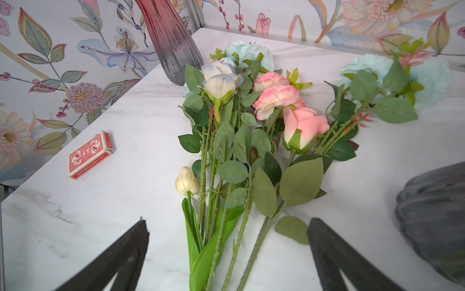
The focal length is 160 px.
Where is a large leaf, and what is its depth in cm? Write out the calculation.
Location: (302, 177)
Edges: (279, 187), (322, 179)
Apparent span = sqrt((322 - 279)**2 + (187 - 179)**2) = 44 px
True span ~ 5.4 cm
Depth = focal length * true span / apparent span = 160 * 5.4 / 44 = 19.6 cm
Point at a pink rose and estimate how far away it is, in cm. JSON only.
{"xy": [280, 95], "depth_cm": 23.5}
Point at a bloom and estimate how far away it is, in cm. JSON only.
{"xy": [86, 98], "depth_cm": 47.9}
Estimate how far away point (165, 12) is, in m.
0.313
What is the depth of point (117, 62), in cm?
49.8
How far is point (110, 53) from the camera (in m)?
0.477
